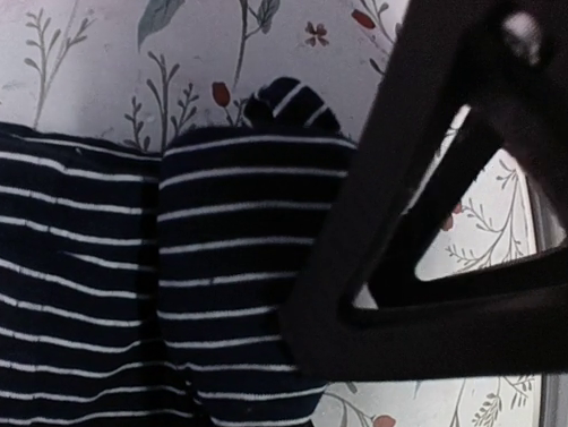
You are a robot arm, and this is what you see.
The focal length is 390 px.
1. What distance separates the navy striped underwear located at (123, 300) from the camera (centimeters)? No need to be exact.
8 centimeters.
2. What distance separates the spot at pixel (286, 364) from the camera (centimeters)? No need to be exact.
7 centimeters.
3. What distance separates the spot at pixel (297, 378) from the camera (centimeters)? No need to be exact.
7 centimeters.
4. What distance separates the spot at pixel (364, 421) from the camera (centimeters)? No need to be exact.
12 centimeters.
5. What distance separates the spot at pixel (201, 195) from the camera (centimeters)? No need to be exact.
7 centimeters.
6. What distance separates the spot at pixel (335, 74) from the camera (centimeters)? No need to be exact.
13 centimeters.
